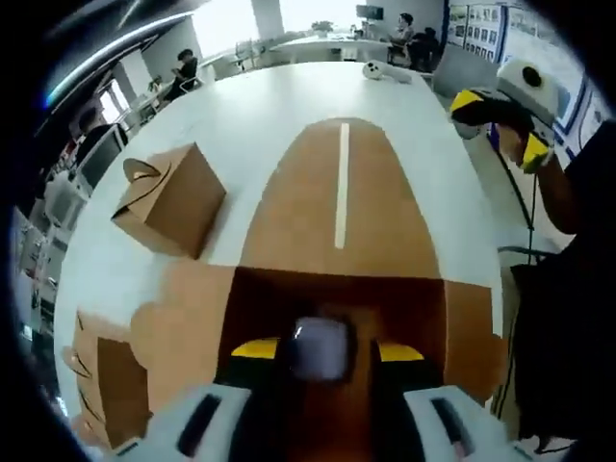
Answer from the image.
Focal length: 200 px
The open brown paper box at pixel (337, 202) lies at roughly 0.092 m from the camera.
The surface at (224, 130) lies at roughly 0.310 m from the camera.
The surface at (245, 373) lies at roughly 0.069 m from the camera.
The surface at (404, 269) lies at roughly 0.082 m from the camera.
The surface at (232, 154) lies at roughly 0.264 m from the camera.
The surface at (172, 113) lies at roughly 0.491 m from the camera.
